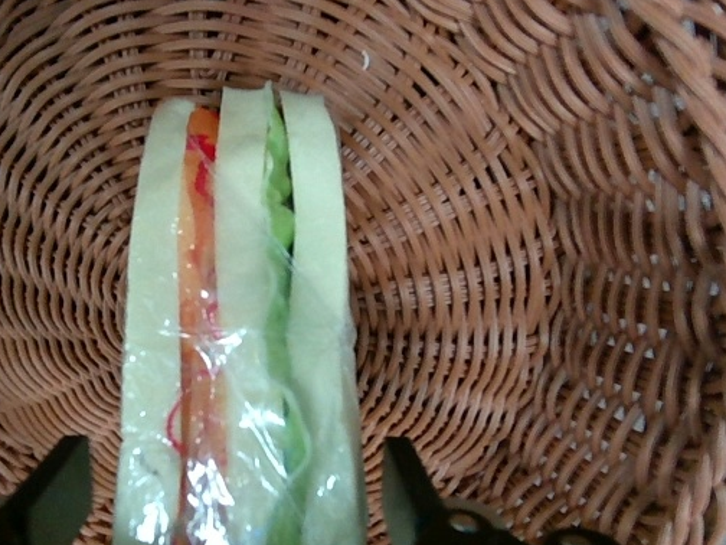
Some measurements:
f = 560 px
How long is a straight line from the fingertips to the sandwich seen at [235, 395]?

6 cm

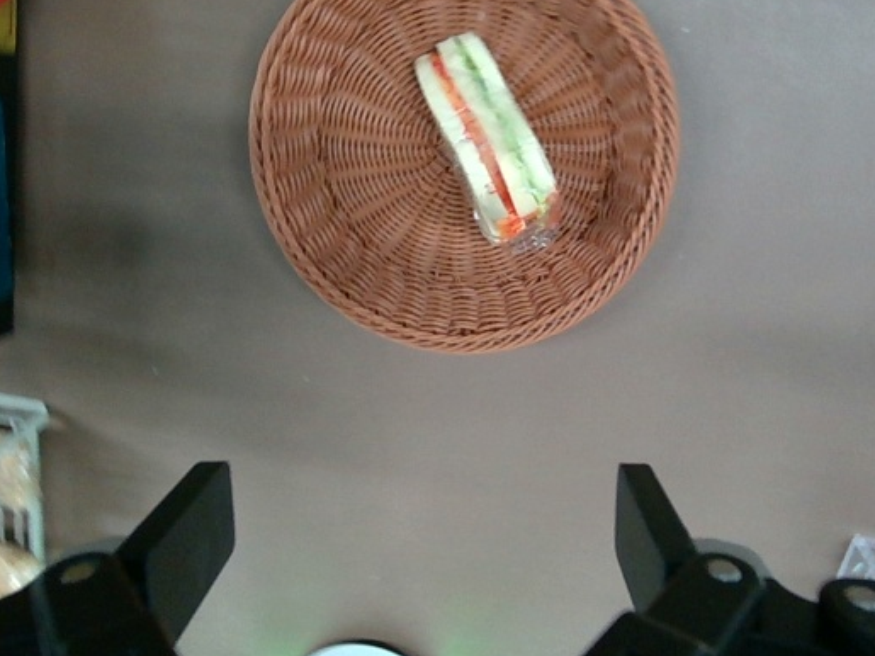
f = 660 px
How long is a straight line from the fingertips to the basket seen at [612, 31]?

35 cm

